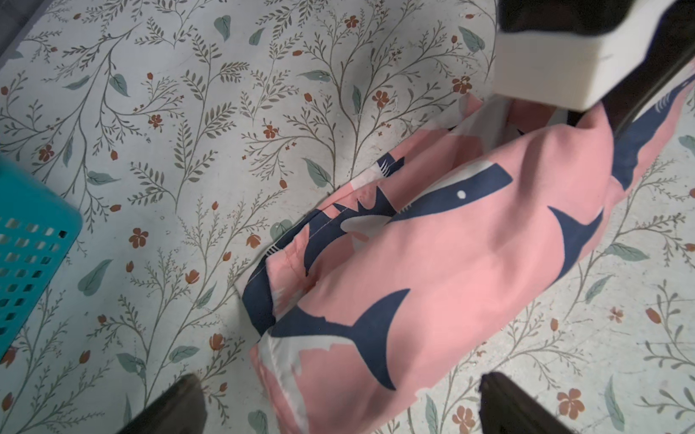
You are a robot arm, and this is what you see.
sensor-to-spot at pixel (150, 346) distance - 214 millimetres.
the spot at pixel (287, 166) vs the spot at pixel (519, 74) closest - The spot at pixel (519, 74).
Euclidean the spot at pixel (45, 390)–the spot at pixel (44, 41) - 328 millimetres.
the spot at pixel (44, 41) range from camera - 299 millimetres.
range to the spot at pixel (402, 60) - 279 millimetres.
